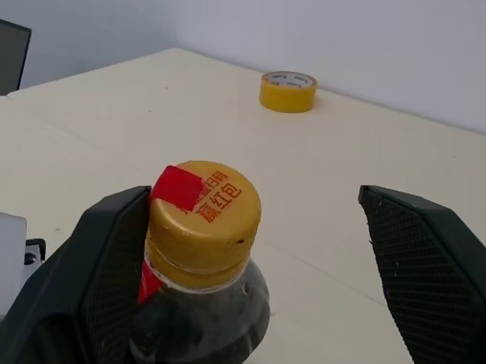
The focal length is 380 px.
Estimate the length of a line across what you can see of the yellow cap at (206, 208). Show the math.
Physical size: about 3.4 cm
Edge pixels: (184, 285), (219, 164)
Size in the image = sqrt((219 - 184)^2 + (285 - 164)^2) = 126 px
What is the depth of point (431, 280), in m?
0.07
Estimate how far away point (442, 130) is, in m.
0.52
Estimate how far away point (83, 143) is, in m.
0.44
